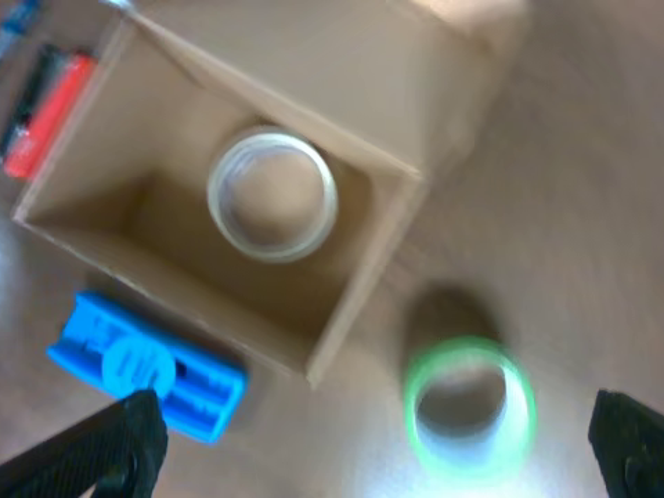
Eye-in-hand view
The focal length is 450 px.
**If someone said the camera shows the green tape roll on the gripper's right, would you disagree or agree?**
agree

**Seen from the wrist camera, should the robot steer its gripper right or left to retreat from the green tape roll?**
left

